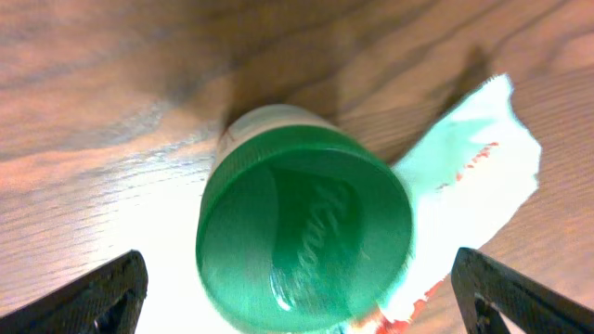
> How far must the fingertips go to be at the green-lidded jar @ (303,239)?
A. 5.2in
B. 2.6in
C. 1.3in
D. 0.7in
D. 0.7in
